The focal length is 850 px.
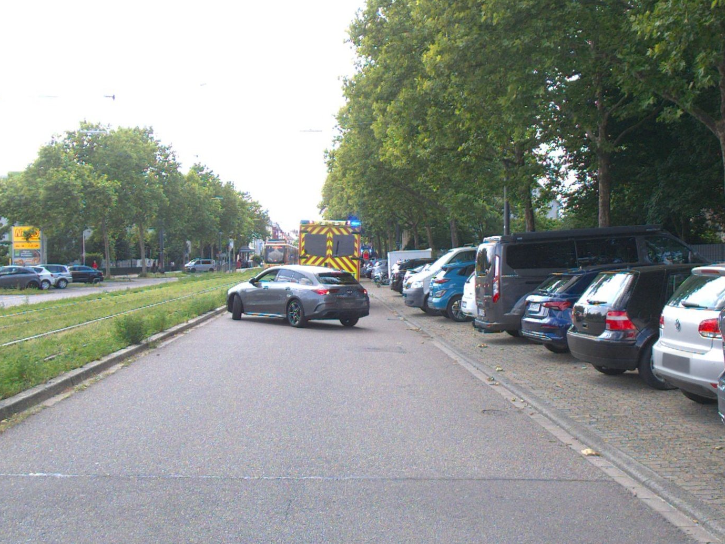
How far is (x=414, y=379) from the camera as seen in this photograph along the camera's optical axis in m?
11.6

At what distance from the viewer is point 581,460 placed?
695 cm

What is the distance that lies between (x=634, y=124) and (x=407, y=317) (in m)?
13.0

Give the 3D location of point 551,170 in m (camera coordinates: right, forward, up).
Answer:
(7.94, 35.50, 4.06)

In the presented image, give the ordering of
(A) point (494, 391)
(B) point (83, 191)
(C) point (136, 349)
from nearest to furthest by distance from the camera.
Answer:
(A) point (494, 391), (C) point (136, 349), (B) point (83, 191)

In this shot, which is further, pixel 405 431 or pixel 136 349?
pixel 136 349

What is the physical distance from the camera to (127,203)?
72447mm

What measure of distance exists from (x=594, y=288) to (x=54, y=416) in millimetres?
6935

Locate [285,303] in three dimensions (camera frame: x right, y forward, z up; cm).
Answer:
(-190, 2099, -73)

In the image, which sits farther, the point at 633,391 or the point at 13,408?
the point at 633,391

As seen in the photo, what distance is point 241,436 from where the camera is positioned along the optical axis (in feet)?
24.7

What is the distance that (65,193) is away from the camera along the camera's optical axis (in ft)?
181

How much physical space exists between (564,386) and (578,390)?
33cm

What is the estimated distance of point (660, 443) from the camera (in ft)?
24.0

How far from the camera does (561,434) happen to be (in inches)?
312

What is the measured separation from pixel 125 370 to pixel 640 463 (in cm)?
764

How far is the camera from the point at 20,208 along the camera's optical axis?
54.9 metres

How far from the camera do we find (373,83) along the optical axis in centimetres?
2183

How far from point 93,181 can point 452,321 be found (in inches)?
1738

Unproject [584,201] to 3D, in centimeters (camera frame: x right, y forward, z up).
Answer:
(953, 3623, 286)

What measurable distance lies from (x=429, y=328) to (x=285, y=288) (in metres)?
3.63

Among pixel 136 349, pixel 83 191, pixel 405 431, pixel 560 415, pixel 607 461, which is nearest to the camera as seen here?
pixel 607 461

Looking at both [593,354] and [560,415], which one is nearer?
[560,415]
